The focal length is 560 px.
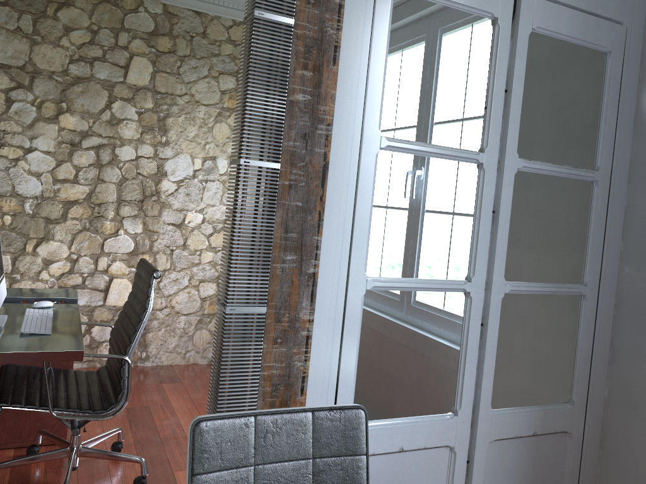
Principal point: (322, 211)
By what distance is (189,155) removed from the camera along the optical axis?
14.4ft

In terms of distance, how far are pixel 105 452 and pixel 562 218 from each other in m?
2.23

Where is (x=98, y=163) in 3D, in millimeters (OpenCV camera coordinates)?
(-1648, -348, 4106)

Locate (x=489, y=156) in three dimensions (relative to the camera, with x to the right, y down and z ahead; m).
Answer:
(0.55, -0.18, 1.86)

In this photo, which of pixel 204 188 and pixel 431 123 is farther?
pixel 204 188

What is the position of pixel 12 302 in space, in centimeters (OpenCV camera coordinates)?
(-165, 49, 297)

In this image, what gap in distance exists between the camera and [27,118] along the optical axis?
389 cm

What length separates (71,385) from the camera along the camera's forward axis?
101 inches

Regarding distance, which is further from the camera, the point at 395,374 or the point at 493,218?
the point at 493,218

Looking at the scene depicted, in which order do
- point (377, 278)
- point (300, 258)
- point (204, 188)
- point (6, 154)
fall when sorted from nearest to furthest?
point (300, 258) → point (377, 278) → point (6, 154) → point (204, 188)

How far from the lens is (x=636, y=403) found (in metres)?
2.06

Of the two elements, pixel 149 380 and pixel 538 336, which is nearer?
pixel 538 336

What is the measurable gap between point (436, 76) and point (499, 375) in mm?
1051

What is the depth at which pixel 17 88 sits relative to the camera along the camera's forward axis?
3.86m

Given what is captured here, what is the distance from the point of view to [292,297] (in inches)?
62.3

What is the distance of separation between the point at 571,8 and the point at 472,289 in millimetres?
1081

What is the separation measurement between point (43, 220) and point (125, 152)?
754mm

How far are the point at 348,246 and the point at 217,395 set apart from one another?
1.82 feet

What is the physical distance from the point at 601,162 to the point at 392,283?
0.99m

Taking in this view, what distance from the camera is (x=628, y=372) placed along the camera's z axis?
82.6 inches

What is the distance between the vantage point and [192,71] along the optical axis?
14.3ft

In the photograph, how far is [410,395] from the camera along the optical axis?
180 cm

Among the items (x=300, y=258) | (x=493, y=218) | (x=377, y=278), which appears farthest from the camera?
(x=493, y=218)
